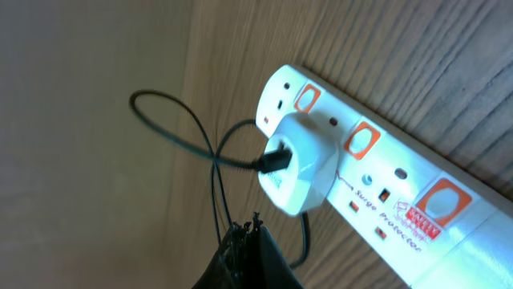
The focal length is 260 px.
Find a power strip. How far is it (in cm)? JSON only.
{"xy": [426, 213], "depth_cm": 14.1}
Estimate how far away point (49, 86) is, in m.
0.379
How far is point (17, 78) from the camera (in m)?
0.354
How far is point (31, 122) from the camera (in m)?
0.398
